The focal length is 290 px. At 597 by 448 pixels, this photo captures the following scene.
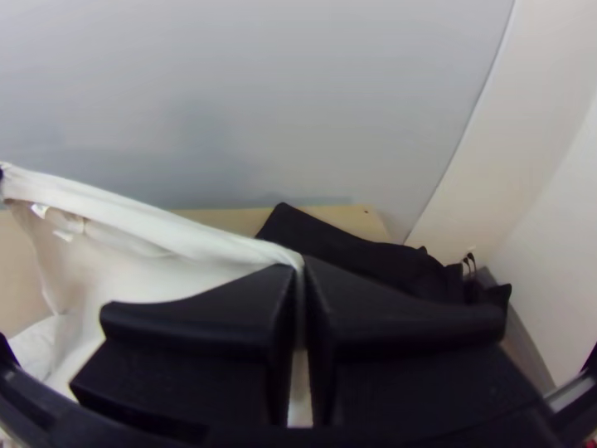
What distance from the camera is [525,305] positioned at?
107.4cm

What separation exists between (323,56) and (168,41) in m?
0.240

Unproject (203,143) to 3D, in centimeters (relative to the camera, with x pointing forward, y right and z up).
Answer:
(43.4, -15.6, 12.9)

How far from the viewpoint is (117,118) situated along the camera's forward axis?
1.128 ft

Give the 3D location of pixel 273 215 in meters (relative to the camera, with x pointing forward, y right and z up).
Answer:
(0.489, -0.043, 0.015)

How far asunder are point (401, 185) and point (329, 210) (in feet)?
0.889

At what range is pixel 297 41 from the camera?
362 mm

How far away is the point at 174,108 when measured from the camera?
0.372 m

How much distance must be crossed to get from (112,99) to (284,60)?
270 millimetres

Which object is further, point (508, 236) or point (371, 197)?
point (508, 236)

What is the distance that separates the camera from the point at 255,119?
1.438 ft

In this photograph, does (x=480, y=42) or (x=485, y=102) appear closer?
(x=480, y=42)

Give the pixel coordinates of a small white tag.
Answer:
(59, 221)

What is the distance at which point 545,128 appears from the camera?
2.315ft

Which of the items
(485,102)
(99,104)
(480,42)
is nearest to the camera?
(99,104)

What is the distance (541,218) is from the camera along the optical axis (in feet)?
3.229

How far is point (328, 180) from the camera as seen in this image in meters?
0.597

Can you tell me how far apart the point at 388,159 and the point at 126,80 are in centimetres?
54.9
